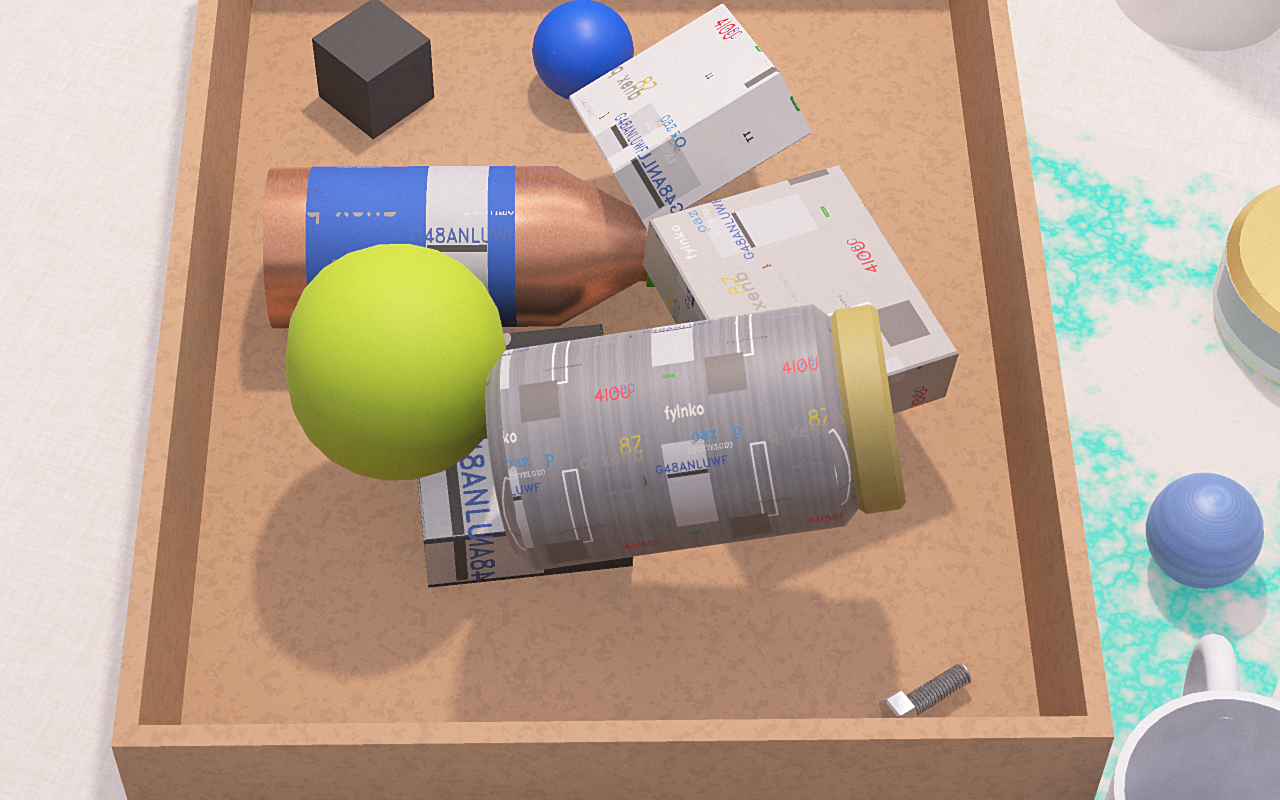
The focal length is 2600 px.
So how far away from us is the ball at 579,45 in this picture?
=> 1001 millimetres.
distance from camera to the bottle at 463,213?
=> 919 millimetres.
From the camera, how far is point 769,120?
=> 917 millimetres.
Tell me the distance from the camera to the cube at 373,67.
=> 996 millimetres.
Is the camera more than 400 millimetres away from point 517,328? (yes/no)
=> Yes.
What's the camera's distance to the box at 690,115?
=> 916 millimetres.
